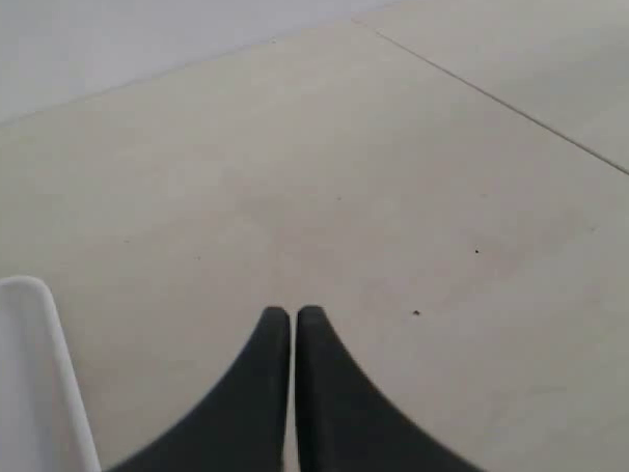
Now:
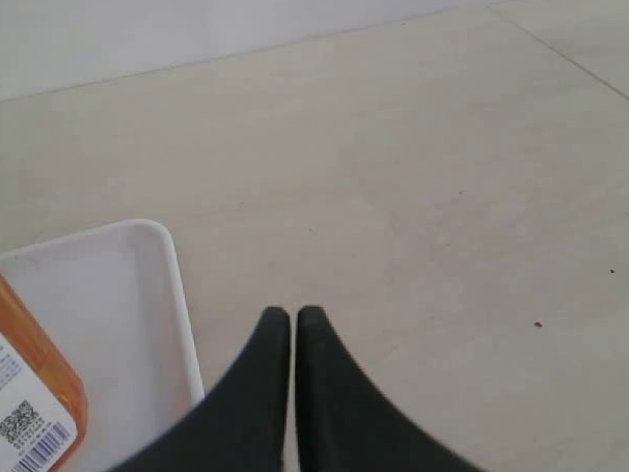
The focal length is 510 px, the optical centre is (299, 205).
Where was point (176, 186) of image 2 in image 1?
[54, 234]
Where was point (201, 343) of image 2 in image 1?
[90, 396]
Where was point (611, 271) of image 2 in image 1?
[476, 251]
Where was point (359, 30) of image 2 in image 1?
[234, 53]
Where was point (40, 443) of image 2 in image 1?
out of view
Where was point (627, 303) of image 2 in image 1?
[491, 278]
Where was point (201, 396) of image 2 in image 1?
[92, 452]
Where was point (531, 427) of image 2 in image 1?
[417, 413]
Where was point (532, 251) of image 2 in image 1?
[407, 244]
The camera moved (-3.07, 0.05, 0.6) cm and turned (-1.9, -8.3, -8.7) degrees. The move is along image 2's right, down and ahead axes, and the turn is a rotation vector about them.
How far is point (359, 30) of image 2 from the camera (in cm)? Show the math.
Same point in image 1: (234, 53)
Lens distortion: small
With the camera's turn undone = (234, 53) rotated by (1.9, 8.3, 8.7) degrees = (333, 33)
Shift in x = 333 − 359 = -26 px
Pixels from centre = 333 − 299 = 34 px
Depth = (focal length × move right − pixels from centre × move ahead) ÷ shift = (510 × (-3.07) − 34 × 0.6) ÷ (-26) = (-1565.7 − 20.4) ÷ (-26) = -1586.1 ÷ (-26) = 61.0 cm
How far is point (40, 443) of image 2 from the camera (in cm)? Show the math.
Same point in image 1: out of view, so can't triangulate
Depth by eye ≈ 22.4 cm
